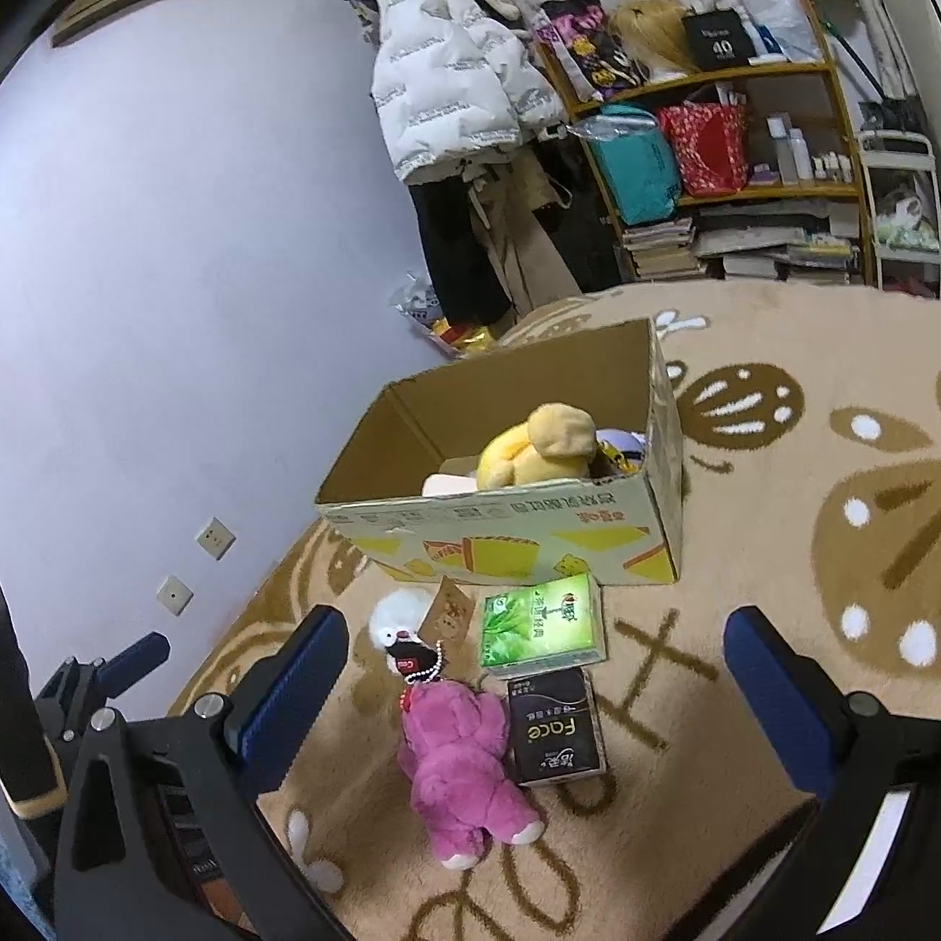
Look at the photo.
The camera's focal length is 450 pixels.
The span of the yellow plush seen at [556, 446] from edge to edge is 4 centimetres.
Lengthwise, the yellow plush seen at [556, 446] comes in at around 6 centimetres.
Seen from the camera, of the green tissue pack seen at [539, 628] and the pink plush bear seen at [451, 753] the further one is the green tissue pack.
